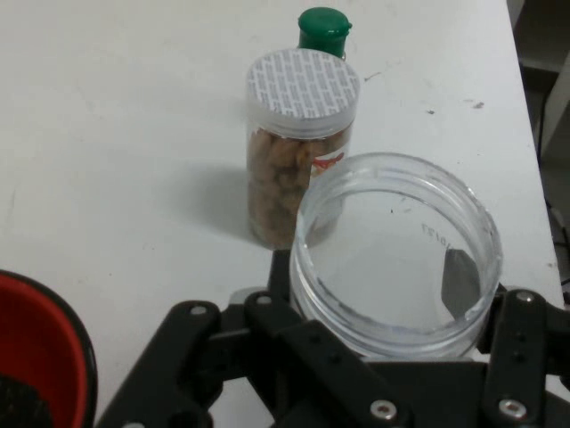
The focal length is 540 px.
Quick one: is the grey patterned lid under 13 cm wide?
Yes.
